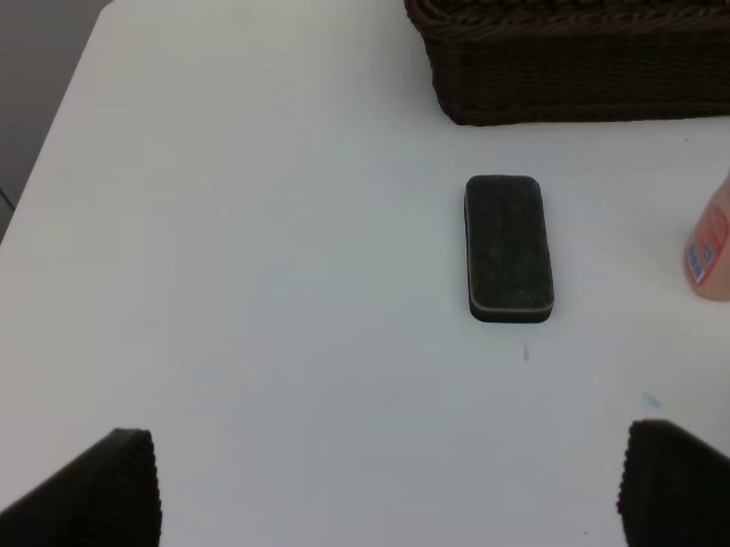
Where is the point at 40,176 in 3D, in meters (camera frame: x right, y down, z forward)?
(-0.239, -0.074, 0.504)

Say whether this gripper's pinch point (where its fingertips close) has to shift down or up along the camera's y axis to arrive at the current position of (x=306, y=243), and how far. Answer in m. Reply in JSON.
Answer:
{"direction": "up", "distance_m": 0.054}

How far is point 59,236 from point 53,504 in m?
0.419

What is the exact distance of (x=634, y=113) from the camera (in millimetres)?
510

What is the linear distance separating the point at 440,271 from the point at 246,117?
0.204 m

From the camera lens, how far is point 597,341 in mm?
417

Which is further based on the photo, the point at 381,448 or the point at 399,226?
the point at 399,226

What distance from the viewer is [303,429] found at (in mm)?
390

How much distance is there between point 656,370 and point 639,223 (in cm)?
11.0

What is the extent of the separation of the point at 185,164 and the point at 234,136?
44 millimetres

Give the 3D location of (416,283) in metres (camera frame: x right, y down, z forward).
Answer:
(0.029, 0.003, 0.444)

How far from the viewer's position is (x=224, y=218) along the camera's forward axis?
1.569ft

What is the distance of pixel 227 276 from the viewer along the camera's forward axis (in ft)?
1.478

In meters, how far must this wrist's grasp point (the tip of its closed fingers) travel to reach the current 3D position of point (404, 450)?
0.266

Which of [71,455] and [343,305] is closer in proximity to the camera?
[71,455]

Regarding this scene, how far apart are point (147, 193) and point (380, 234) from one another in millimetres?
169

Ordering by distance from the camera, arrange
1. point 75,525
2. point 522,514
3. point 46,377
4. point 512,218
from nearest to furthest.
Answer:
1. point 75,525
2. point 522,514
3. point 46,377
4. point 512,218

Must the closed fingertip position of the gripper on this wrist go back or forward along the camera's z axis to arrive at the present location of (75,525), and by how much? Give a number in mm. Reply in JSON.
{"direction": "back", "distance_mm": 34}

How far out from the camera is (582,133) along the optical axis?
516 mm

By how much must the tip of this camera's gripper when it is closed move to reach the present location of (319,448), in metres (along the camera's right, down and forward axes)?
(-0.032, 0.064, 0.259)

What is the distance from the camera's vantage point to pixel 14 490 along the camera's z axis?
373 mm

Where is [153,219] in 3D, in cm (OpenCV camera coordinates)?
(-15.0, -4.1, 47.9)

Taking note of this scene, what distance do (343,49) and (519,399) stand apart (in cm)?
33.4

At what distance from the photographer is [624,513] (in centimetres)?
11.6

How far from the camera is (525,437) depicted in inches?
15.12

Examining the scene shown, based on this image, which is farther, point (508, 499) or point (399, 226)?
point (399, 226)

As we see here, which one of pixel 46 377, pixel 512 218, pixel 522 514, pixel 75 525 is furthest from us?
pixel 512 218
